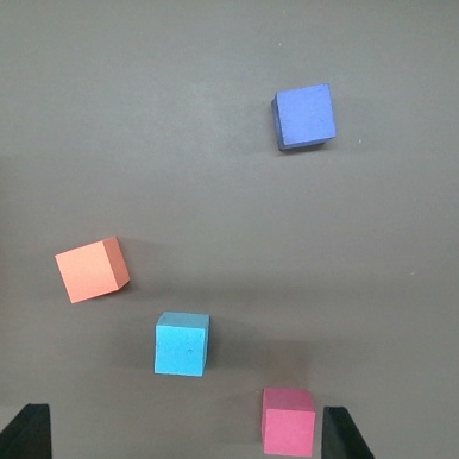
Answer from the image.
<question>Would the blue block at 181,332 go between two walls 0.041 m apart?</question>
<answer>No</answer>
